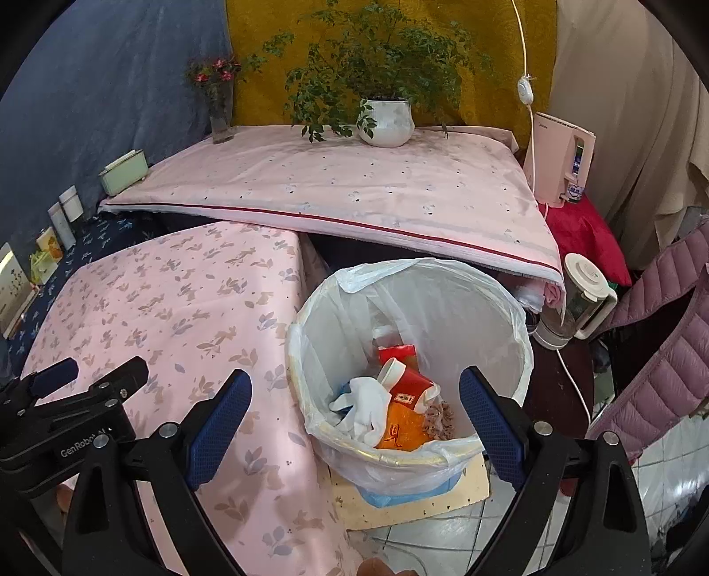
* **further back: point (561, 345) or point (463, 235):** point (561, 345)
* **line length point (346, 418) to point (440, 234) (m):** 0.282
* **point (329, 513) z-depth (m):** 0.205
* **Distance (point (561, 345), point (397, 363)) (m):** 0.498
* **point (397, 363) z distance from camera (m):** 0.359
